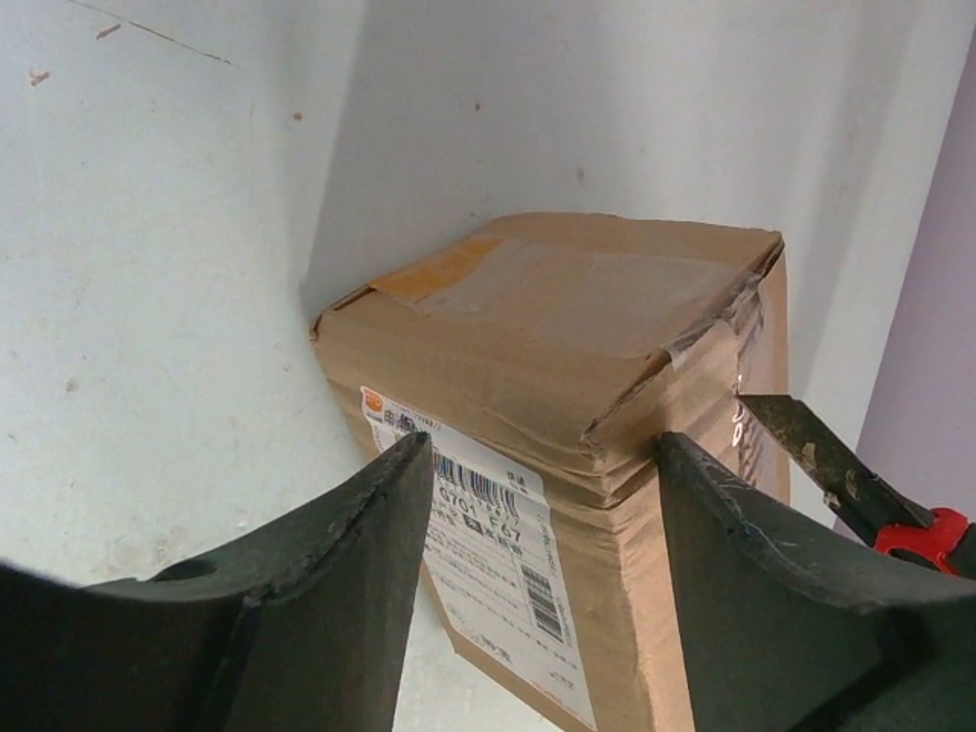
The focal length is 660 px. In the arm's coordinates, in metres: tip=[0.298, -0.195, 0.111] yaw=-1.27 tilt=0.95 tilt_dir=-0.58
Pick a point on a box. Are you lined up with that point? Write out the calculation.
Box: pixel (575, 336)
Spot straight below the gripper: (544, 445)
Offset right in the image: about 0.022 m
Offset up in the image: about 0.019 m
Image right, in the arm's axes = (cos(yaw), sin(yaw)) = (cos(-1.27), sin(-1.27)) = (0.296, -0.955)
Image up, in the arm's axes = (-sin(yaw), cos(yaw)) = (0.955, 0.296)
Move = offset right * image right + offset up * image up = 0.022 * (0.296, -0.955) + 0.019 * (0.955, 0.296) = (0.025, -0.015) m
Goal = tip + move = (0.298, -0.195) + (0.025, -0.015) = (0.323, -0.210) m
Distance to move = sqrt(0.025^2 + (-0.015)^2) = 0.029 m
Lined up (within 0.02 m)? 0.029 >= 0.02, so no
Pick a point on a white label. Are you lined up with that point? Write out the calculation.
White label: pixel (490, 542)
Spot straight below the gripper: (544, 445)
Offset right in the image: about 0.010 m (as if seen from straight overhead; perspective puts the point's pixel left of the landing spot)
Offset up in the image: about -0.045 m
Image right, in the arm's axes = (cos(yaw), sin(yaw)) = (cos(-1.27), sin(-1.27)) = (0.296, -0.955)
Image up, in the arm's axes = (-sin(yaw), cos(yaw)) = (0.955, 0.296)
Move = offset right * image right + offset up * image up = 0.010 * (0.296, -0.955) + (-0.045) * (0.955, 0.296) = (-0.040, -0.023) m
Goal = tip + move = (0.298, -0.195) + (-0.040, -0.023) = (0.258, -0.218) m
Distance to move = sqrt((-0.040)^2 + (-0.023)^2) = 0.046 m
Lined up (within 0.02 m)? 0.046 >= 0.02, so no
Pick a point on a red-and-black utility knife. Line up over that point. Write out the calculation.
Red-and-black utility knife: pixel (924, 537)
Spot straight below the gripper: (544, 445)
Offset right in the image: about 0.049 m
Offset up in the image: about -0.017 m
Image right, in the arm's axes = (cos(yaw), sin(yaw)) = (cos(-1.27), sin(-1.27)) = (0.296, -0.955)
Image up, in the arm's axes = (-sin(yaw), cos(yaw)) = (0.955, 0.296)
Move = offset right * image right + offset up * image up = 0.049 * (0.296, -0.955) + (-0.017) * (0.955, 0.296) = (-0.002, -0.052) m
Goal = tip + move = (0.298, -0.195) + (-0.002, -0.052) = (0.296, -0.247) m
Distance to move = sqrt((-0.002)^2 + (-0.052)^2) = 0.052 m
Lined up before moving (within 0.02 m)? 0.052 >= 0.02, so no
